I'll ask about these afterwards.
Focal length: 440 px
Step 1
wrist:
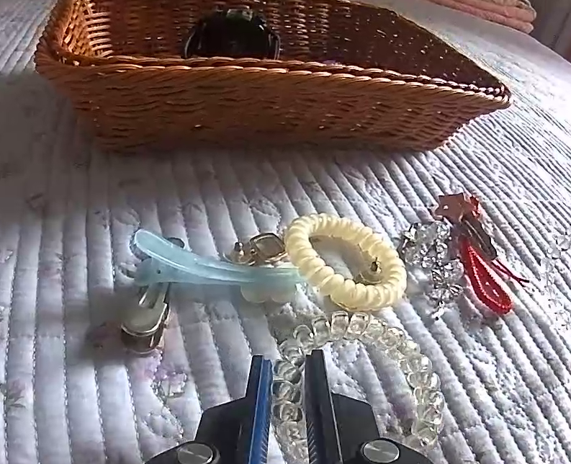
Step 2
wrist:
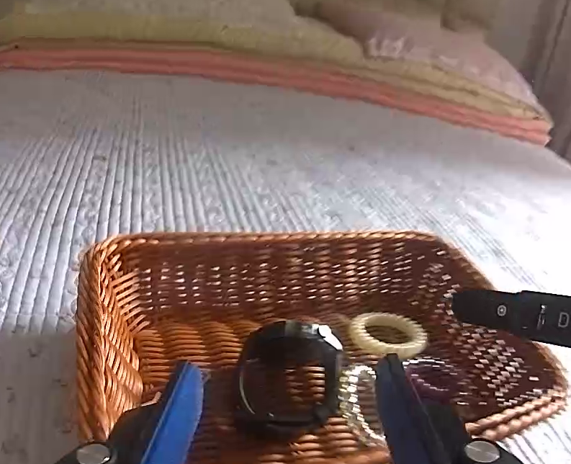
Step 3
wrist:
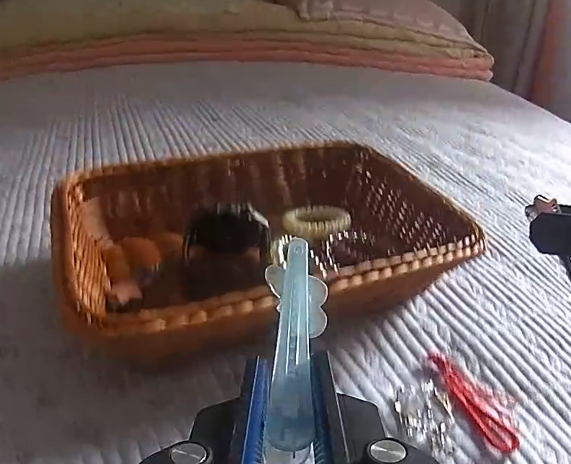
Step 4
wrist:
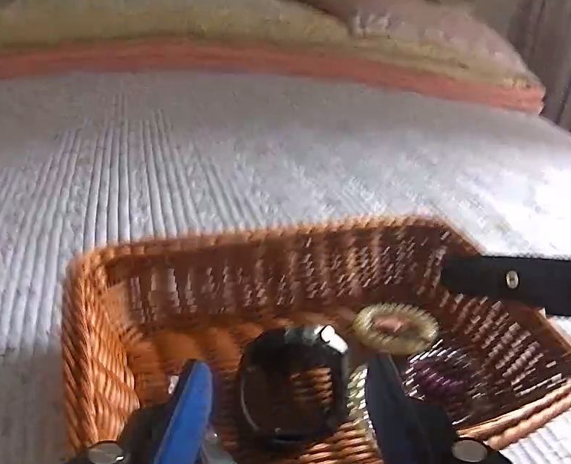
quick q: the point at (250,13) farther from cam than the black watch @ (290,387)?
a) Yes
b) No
a)
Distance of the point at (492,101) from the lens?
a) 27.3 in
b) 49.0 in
b)
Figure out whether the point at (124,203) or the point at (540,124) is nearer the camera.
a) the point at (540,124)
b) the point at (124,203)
b)
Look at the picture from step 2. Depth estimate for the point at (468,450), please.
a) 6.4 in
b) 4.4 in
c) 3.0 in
c)
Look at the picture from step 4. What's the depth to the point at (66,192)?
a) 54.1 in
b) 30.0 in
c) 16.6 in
c)
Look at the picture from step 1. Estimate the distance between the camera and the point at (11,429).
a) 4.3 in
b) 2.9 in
a)
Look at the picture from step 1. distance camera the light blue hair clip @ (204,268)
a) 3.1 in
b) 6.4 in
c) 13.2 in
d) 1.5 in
b)
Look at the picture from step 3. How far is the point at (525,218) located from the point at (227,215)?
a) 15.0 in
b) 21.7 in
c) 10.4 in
a)
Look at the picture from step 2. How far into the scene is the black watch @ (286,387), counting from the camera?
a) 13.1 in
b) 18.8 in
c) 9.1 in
c)
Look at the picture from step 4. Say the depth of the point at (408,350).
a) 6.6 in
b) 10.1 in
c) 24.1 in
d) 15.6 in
b)
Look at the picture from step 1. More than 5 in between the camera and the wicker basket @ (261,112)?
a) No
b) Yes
b)
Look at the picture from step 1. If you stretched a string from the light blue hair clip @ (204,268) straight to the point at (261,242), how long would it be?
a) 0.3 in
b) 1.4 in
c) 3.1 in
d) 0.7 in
b)
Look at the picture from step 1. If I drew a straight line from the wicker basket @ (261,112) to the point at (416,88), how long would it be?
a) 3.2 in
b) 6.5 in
a)
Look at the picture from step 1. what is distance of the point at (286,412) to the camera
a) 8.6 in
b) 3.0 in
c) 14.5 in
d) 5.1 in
d)
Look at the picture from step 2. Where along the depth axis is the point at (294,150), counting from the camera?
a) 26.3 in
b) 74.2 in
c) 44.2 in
a)
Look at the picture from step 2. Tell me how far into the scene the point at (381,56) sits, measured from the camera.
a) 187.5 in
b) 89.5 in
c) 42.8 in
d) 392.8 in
c)
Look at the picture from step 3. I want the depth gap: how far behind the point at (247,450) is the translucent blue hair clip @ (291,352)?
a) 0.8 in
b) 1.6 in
b)
